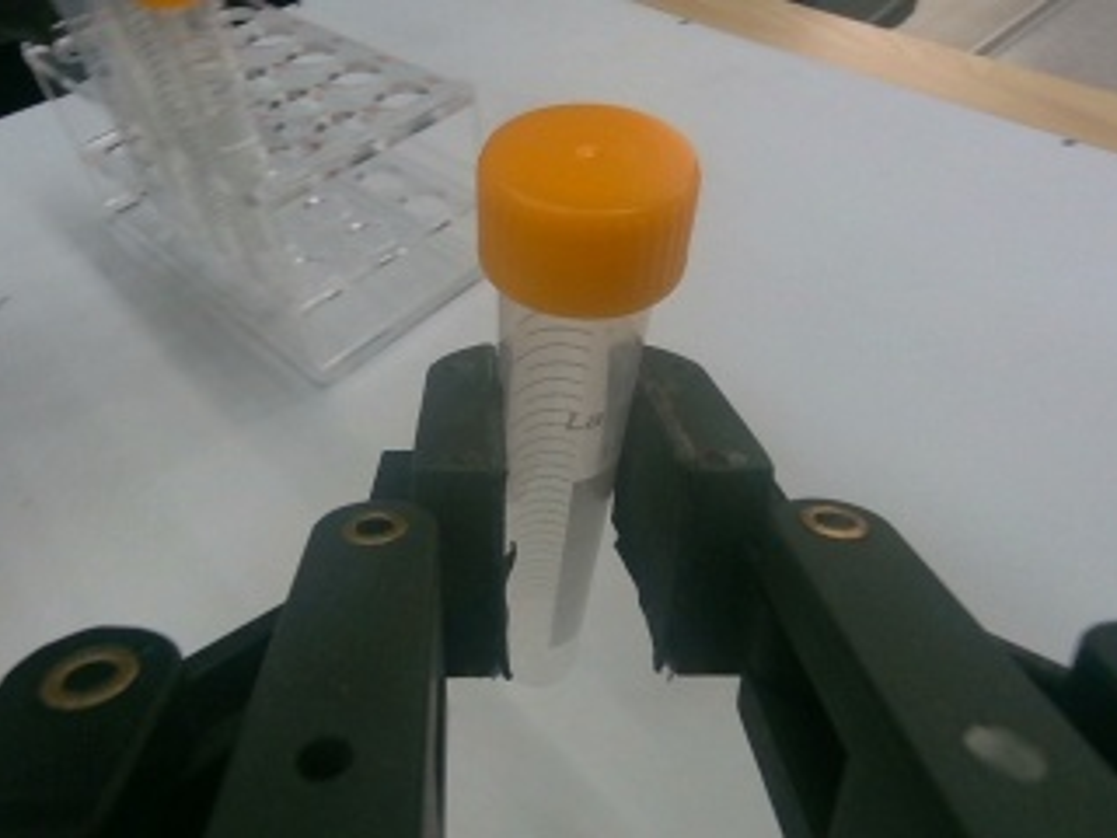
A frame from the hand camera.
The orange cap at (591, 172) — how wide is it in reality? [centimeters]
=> Around 1.7 cm
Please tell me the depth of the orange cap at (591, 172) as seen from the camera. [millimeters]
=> Around 60 mm
